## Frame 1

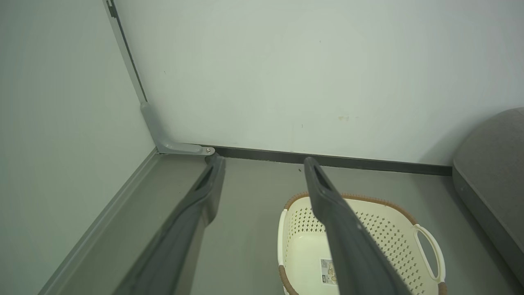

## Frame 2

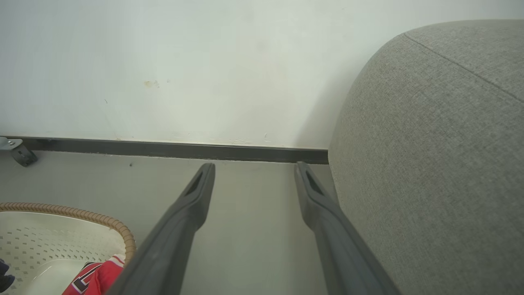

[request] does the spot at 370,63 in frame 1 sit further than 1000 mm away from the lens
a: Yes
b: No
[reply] b
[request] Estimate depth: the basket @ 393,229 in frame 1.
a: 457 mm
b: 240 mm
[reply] a
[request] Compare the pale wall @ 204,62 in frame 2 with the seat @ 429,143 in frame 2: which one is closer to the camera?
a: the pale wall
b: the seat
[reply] b
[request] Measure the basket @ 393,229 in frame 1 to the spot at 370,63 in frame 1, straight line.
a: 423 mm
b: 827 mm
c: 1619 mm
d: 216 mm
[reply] a
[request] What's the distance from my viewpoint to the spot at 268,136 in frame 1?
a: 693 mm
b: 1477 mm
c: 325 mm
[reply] a
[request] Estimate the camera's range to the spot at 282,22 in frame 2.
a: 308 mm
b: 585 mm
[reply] a
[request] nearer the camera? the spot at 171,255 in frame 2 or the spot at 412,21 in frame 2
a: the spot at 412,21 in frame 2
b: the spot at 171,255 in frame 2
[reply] b
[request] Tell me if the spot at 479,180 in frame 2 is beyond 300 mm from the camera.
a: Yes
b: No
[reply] b
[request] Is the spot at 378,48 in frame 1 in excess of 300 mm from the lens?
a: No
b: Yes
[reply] b
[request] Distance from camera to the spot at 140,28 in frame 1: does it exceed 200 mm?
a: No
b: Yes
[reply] b
